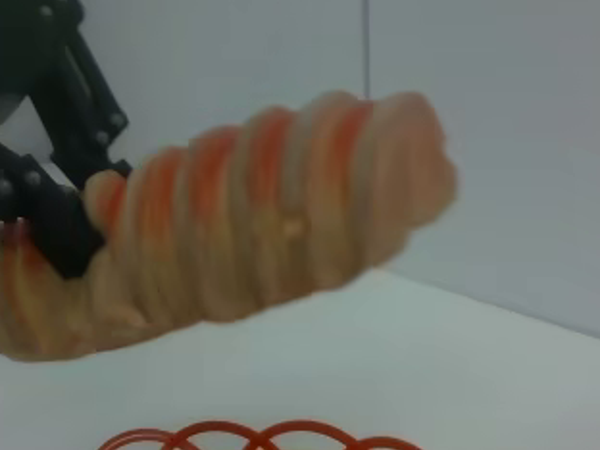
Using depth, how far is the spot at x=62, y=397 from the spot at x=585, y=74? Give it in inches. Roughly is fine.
About 12 in

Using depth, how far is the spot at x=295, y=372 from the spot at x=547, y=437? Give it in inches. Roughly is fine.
About 5 in

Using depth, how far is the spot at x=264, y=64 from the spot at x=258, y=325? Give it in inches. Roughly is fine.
About 8 in

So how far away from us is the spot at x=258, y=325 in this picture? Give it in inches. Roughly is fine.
About 26 in

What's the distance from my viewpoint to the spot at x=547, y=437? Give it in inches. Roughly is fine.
About 20 in

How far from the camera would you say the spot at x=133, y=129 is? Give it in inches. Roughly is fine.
About 37 in

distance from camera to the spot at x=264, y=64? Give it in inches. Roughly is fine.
About 31 in

